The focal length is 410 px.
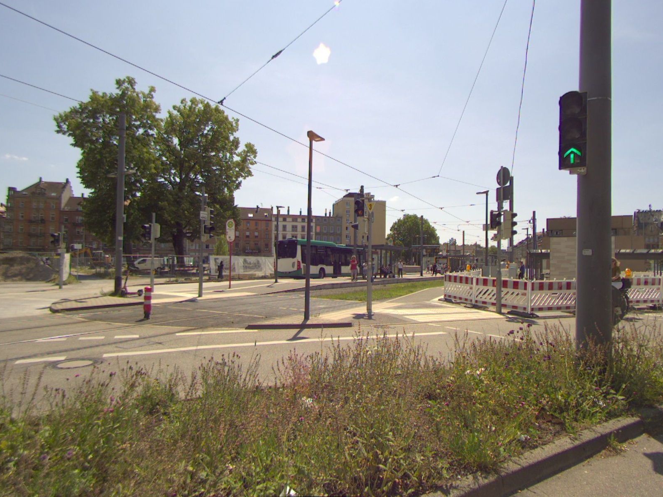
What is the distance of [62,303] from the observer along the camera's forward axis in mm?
12033

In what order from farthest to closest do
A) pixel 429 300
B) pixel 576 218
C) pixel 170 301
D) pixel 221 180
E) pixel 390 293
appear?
pixel 221 180, pixel 390 293, pixel 429 300, pixel 170 301, pixel 576 218

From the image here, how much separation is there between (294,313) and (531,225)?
4047 centimetres

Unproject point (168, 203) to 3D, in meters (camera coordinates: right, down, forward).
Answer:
(-17.10, -4.48, 42.06)

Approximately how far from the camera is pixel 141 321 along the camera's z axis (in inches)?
393

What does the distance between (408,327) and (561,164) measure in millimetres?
5612

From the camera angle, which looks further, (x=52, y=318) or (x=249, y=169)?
(x=249, y=169)

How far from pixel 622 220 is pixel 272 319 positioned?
55.7m

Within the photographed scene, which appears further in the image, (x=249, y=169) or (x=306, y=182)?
(x=249, y=169)

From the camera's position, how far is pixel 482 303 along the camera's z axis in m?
14.4

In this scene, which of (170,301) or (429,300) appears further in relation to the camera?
(429,300)

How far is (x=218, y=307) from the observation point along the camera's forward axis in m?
12.5

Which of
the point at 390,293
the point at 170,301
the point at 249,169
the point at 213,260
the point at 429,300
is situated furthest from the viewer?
the point at 249,169

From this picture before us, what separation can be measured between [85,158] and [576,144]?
46.4 m

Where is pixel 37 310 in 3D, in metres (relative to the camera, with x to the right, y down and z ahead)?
(-8.33, 1.68, 11.26)

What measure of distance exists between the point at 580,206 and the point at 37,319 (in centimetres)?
1127

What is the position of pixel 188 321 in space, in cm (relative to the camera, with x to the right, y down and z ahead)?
(-347, 170, 977)

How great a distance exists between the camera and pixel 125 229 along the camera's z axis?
4244cm

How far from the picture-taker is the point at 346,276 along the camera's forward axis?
32.9m

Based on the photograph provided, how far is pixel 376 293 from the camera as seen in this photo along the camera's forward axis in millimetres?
18809

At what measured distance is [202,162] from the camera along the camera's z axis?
153 ft

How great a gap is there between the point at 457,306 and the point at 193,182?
134ft

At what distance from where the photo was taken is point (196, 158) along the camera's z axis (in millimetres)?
45471
